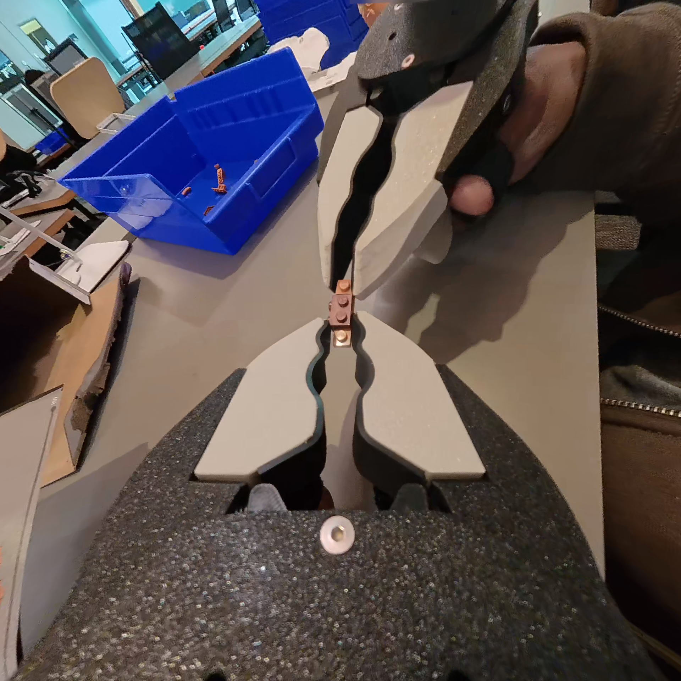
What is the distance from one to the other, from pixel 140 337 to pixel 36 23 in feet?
26.23

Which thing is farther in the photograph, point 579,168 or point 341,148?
point 579,168

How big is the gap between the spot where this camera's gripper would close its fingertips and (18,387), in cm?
41.9

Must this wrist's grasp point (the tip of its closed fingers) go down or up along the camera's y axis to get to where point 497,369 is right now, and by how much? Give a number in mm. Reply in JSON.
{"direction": "down", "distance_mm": 25}

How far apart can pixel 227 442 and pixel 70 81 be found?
7.148ft

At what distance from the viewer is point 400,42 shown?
0.428ft

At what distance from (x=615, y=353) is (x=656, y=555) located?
15.2 cm

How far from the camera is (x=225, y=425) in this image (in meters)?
0.07

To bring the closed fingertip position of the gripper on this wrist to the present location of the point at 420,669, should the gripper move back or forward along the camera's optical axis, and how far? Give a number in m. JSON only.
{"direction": "back", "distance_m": 0.107}

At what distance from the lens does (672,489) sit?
119 millimetres

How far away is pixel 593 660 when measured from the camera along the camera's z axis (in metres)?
0.04

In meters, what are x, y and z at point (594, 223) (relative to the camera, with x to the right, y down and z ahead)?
(0.161, -0.074, 0.181)

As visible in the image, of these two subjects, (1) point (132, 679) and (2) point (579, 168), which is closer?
(1) point (132, 679)

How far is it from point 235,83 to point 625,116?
0.40 metres

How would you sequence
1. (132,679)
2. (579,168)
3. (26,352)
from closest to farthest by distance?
(132,679) → (579,168) → (26,352)

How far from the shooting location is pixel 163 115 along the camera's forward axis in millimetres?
447

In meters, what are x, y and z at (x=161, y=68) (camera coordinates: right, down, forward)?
(-1.456, -2.210, 2.326)

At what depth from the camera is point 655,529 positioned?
0.386 feet

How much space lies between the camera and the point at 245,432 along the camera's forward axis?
7.3cm

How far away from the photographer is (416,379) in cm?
8.9

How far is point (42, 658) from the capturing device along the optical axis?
0.04 meters

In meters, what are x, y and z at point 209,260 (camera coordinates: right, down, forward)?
(-0.153, -0.093, 0.334)

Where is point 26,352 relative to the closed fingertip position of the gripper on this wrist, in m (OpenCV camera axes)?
(-0.400, 0.025, 0.220)

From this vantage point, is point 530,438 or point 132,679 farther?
point 530,438

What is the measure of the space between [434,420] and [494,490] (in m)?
0.02

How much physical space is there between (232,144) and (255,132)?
6.8 centimetres

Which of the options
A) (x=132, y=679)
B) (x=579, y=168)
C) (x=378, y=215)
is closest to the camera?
(x=132, y=679)
